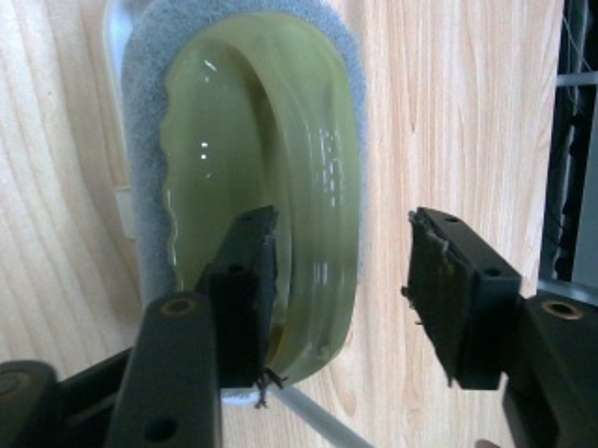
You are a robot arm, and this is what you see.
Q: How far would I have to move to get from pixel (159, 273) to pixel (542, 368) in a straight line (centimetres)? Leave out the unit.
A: 10
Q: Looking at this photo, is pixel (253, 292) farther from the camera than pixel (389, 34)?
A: no
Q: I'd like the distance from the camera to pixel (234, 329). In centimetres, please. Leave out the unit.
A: 8
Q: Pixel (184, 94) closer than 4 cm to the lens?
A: no
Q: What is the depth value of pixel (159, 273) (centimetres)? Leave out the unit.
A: 12
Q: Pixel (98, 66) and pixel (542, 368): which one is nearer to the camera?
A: pixel (542, 368)
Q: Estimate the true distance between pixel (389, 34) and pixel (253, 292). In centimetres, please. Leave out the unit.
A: 19
